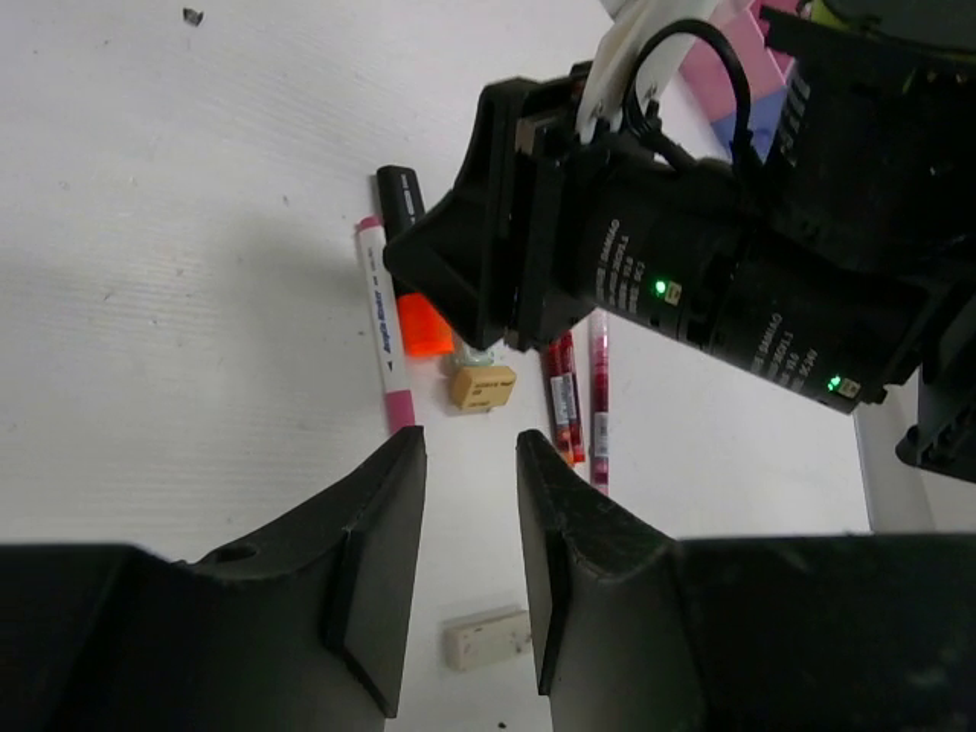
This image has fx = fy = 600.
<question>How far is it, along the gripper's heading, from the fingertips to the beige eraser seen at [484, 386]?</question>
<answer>~11.7 cm</answer>
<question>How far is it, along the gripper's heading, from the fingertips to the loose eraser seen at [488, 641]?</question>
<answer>~0.6 cm</answer>
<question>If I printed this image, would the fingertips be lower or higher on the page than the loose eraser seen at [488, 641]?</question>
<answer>Higher</answer>
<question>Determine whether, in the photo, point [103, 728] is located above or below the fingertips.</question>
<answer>Below</answer>
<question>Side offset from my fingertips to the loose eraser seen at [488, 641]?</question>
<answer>Right 0.4 cm</answer>
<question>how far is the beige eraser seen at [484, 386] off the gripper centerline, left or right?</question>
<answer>Right 0.2 cm</answer>
